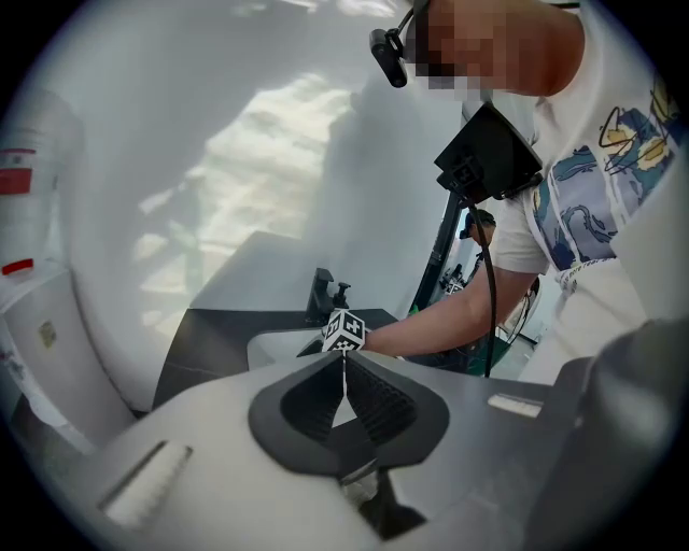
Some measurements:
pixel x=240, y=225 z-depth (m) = 0.394
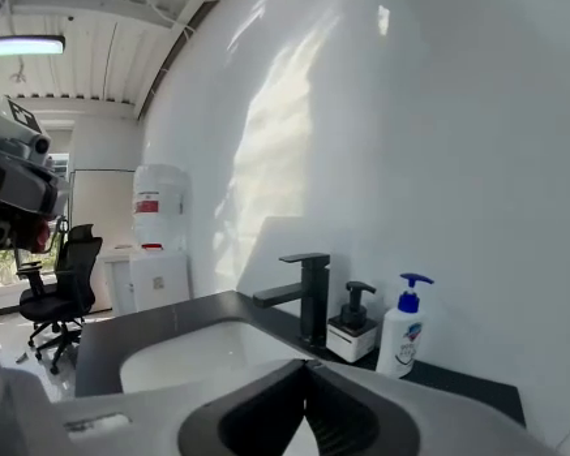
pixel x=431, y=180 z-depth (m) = 0.275
